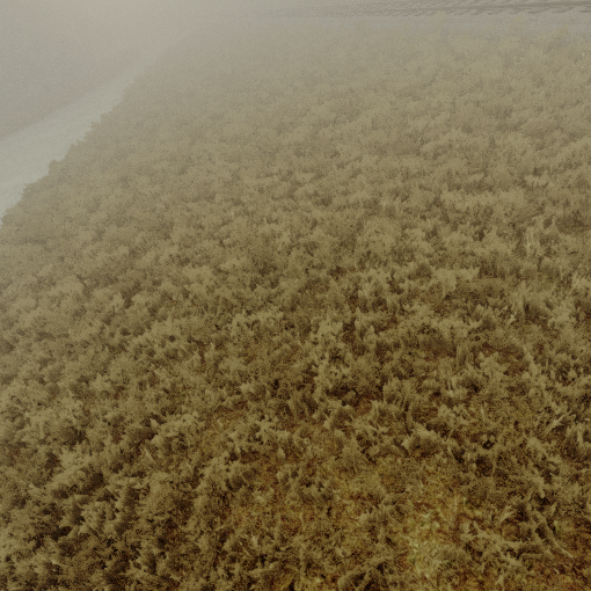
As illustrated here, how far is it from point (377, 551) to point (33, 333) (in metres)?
8.09

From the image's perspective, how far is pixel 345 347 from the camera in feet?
19.7

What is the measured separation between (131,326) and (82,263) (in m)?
3.64

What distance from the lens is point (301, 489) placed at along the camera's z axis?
15.0 ft

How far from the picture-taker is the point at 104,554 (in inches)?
164

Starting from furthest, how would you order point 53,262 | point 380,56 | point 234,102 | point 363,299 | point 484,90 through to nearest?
point 234,102 → point 380,56 → point 484,90 → point 53,262 → point 363,299

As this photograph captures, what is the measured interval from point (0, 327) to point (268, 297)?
20.6ft

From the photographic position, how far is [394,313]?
255 inches

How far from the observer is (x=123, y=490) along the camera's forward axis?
486 cm

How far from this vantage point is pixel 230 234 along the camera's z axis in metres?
9.39

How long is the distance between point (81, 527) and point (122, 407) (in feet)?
5.56

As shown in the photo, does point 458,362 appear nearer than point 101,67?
Yes

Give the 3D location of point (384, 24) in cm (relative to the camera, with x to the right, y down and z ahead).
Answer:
(491, -1522, 2107)

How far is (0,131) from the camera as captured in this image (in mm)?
30947

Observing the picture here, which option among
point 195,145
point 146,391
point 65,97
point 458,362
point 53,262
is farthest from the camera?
point 65,97

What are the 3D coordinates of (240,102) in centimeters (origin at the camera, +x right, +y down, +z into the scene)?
(-271, -936, 1769)

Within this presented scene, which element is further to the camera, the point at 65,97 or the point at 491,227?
the point at 65,97

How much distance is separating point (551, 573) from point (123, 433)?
223 inches

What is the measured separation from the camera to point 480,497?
4.30 metres

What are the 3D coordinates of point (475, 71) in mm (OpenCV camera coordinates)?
(5759, -7242, 12342)

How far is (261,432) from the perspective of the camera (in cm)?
497

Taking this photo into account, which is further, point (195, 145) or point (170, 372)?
point (195, 145)

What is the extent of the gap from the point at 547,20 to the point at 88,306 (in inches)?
714
